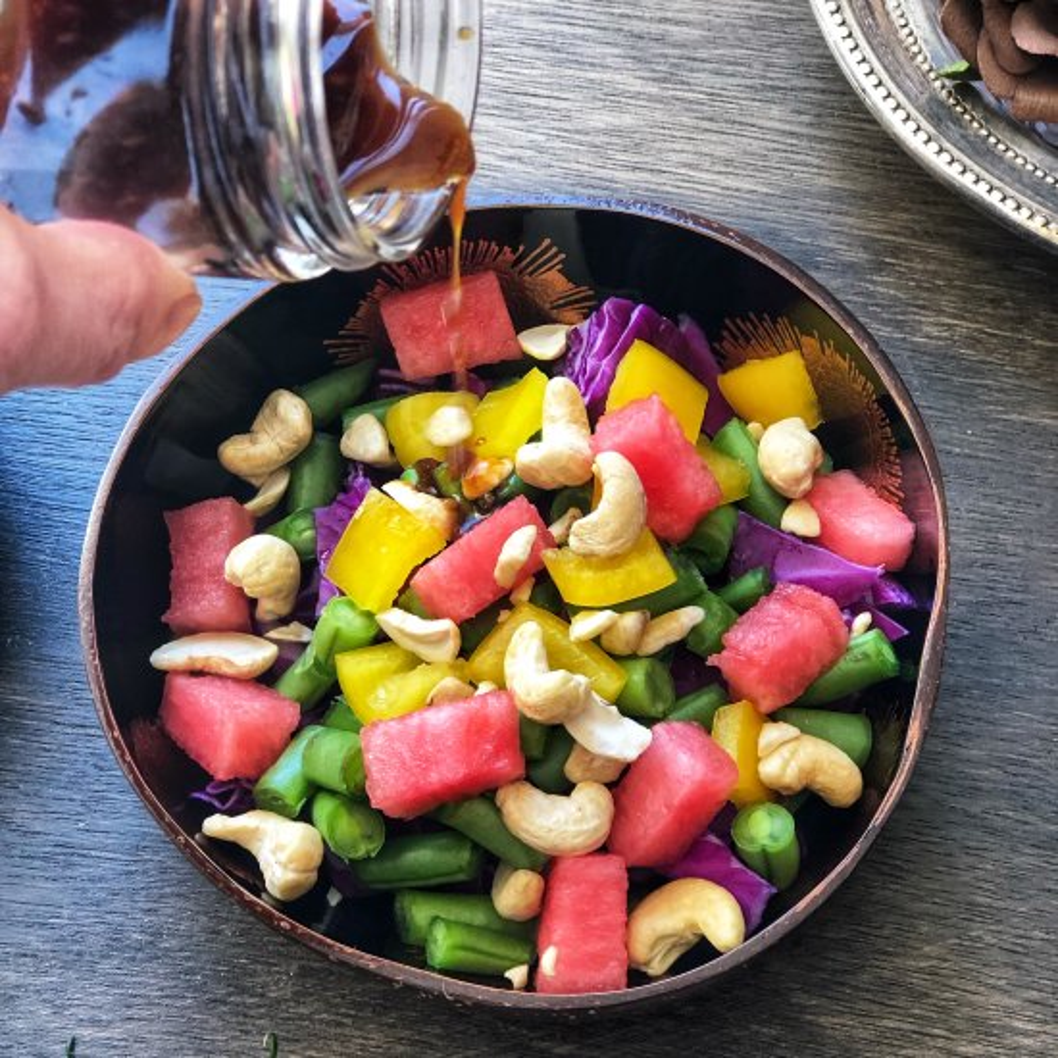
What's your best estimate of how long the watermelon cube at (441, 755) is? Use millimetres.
close to 25 mm

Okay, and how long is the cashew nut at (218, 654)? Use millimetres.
close to 22 mm

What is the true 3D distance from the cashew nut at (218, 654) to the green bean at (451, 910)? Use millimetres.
59 mm or so.

